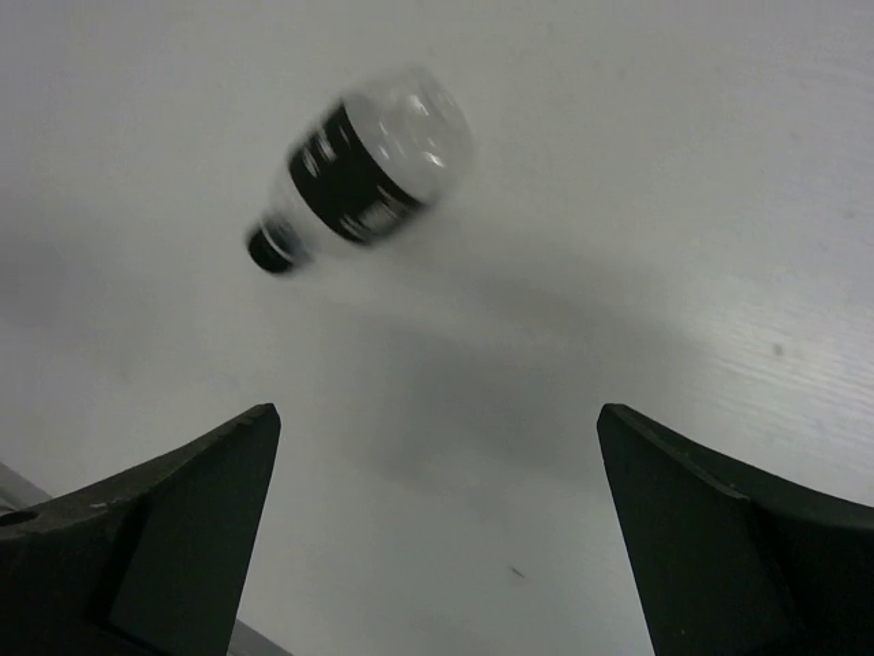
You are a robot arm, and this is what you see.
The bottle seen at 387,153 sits 0.15 m from the gripper's fingertips.
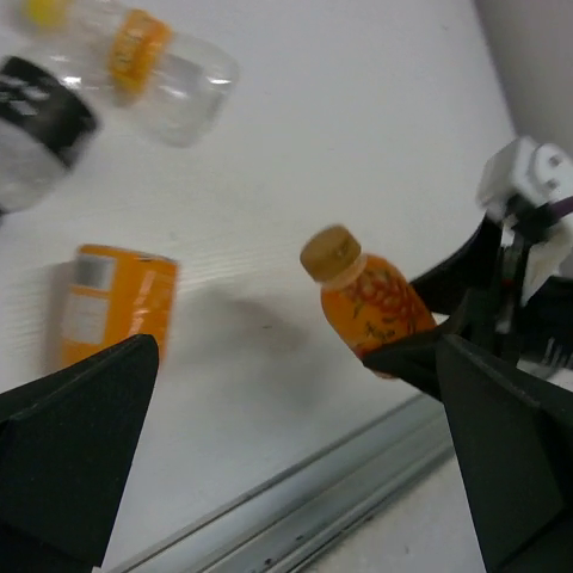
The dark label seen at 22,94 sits 0.24 m from the gripper's fingertips.
